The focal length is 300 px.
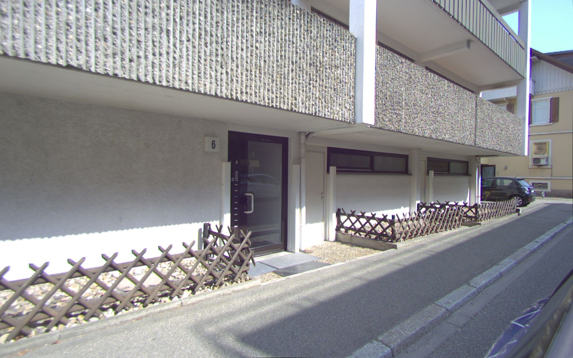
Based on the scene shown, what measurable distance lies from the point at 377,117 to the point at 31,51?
4391 millimetres

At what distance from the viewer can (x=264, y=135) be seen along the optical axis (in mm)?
5439

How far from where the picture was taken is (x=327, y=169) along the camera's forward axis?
270 inches

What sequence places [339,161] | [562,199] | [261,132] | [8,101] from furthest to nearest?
[562,199] → [339,161] → [261,132] → [8,101]

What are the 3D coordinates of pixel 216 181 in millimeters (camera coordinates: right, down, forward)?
(-1067, 94, 4802)

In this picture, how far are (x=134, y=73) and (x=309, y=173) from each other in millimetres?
4415

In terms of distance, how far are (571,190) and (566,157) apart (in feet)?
7.55

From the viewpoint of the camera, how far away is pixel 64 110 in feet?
11.6

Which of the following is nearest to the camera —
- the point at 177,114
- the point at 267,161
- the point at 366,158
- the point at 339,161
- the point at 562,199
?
the point at 177,114

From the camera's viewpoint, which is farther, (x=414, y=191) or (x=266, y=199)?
(x=414, y=191)

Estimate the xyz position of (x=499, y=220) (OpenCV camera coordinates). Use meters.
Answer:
(6.85, 1.36, 9.37)

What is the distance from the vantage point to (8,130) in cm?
322

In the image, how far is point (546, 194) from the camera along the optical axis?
71.3 feet

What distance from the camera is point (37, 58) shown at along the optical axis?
2.18 meters

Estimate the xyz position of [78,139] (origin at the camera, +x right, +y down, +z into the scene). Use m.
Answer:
(-2.50, -0.42, 3.62)

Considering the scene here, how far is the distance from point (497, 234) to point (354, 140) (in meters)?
4.03

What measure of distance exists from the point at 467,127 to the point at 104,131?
780 cm

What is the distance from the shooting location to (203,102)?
3603mm

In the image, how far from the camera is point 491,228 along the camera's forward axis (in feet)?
25.9

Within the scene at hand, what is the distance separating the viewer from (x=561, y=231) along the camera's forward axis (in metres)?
8.11

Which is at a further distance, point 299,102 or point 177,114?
point 177,114

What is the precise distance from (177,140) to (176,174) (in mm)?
486

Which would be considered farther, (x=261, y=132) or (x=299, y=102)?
(x=261, y=132)
